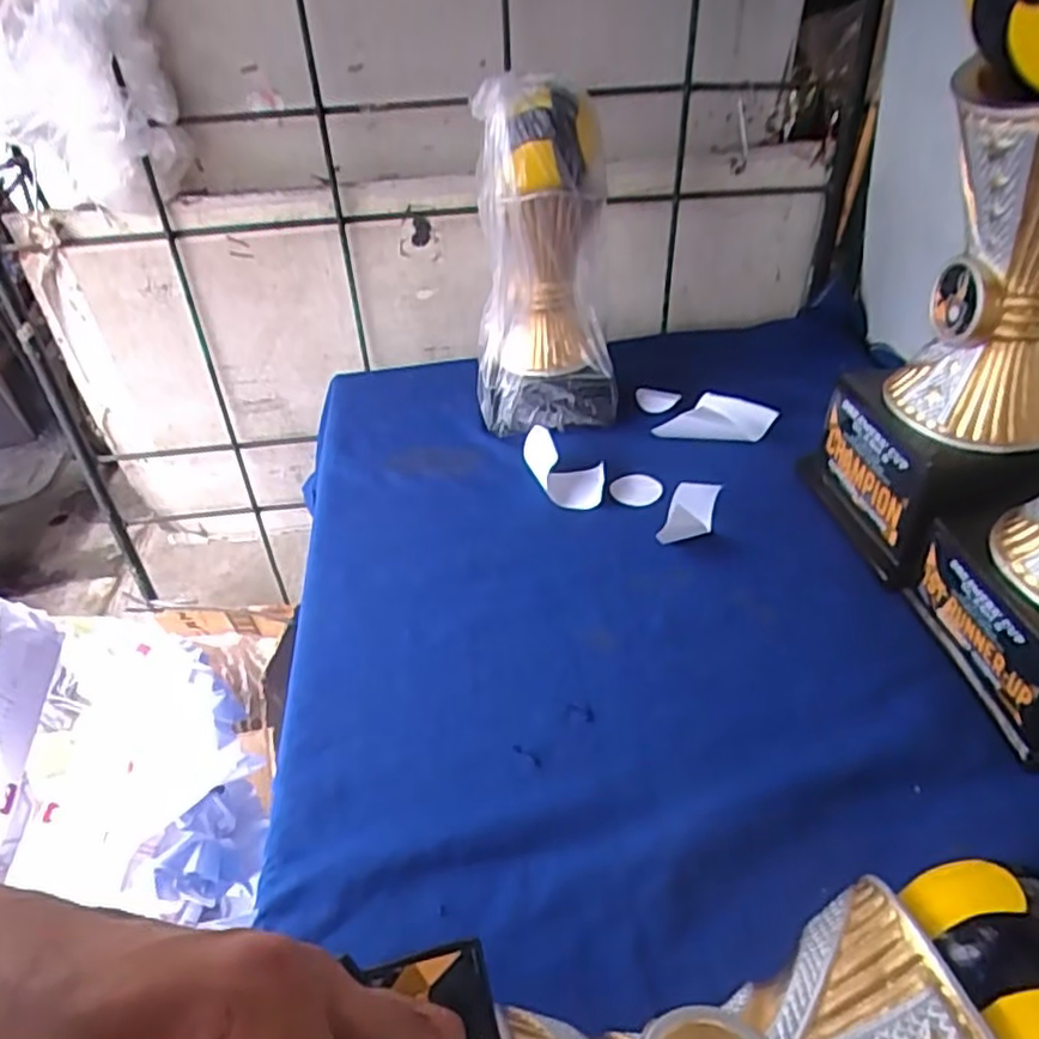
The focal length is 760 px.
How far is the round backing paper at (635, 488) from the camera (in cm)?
78.1
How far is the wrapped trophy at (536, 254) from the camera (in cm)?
80.5
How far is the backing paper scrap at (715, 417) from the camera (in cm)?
83.0
